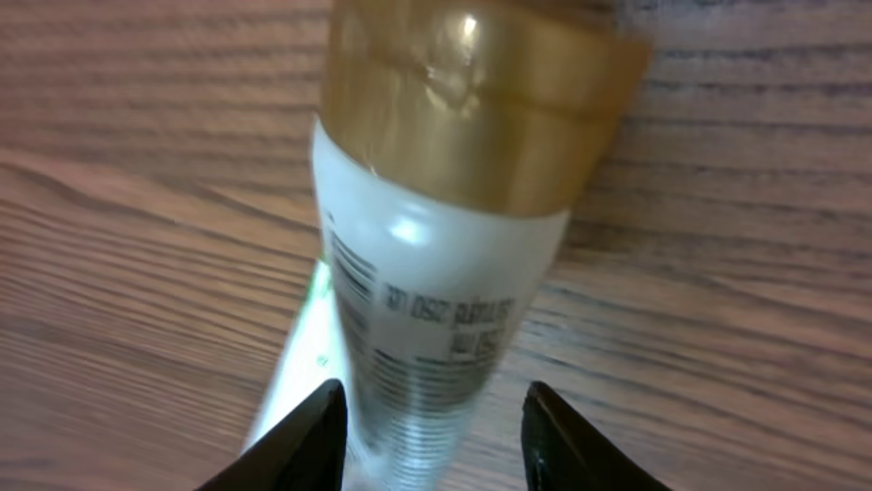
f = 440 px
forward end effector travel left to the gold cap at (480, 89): 15 mm
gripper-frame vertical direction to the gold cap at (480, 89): up
